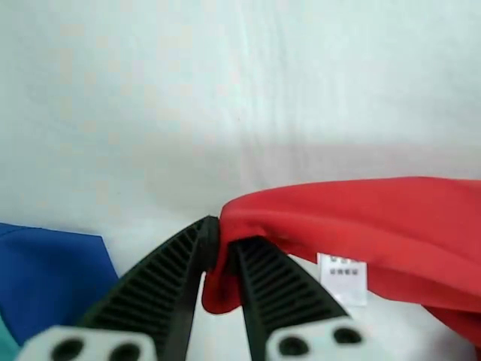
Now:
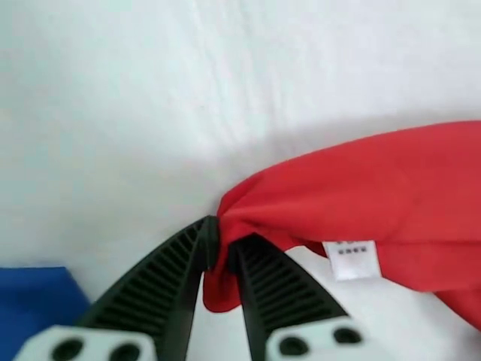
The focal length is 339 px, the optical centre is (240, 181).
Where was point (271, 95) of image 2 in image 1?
[292, 112]
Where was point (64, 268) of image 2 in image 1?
[101, 237]
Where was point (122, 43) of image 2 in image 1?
[181, 58]
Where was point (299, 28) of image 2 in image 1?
[320, 62]
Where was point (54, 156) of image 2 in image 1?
[110, 141]
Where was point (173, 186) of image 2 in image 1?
[204, 177]
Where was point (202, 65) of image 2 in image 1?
[241, 82]
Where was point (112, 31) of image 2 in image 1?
[174, 49]
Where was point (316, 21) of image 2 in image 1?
[333, 59]
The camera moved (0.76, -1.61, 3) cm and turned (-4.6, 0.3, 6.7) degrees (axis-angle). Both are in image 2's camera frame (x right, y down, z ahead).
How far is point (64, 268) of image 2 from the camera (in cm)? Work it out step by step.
Same point in image 1: (101, 237)
Lens distortion: small
With the camera's turn undone = (101, 237) rotated by (4.6, -0.3, -6.7) degrees = (106, 225)
Parallax in y = 225 - 268 = -43 px
Pixels from centre = 225 - 181 = 44 px
Depth = (focal length · move down - pixels from centre · move ahead) / parallax = (339 · (-1.61) - 44 · 3) / (-43) = (-545.79 - 132) / (-43) = -677.79 / (-43) = 15.8 cm
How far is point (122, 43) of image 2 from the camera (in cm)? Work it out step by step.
Same point in image 1: (181, 58)
Lens distortion: small
With the camera's turn undone = (181, 58) rotated by (4.6, -0.3, -6.7) degrees = (161, 34)
Parallax in x = 161 - 122 = 39 px
Pixels from centre = 161 - 240 = -79 px
Depth = (focal length · move right - pixels from centre · move ahead) / parallax = (339 · 0.76 - (-79) · 3) / 39 = (257.64 - (-237)) / 39 = 494.64 / 39 = 12.7 cm
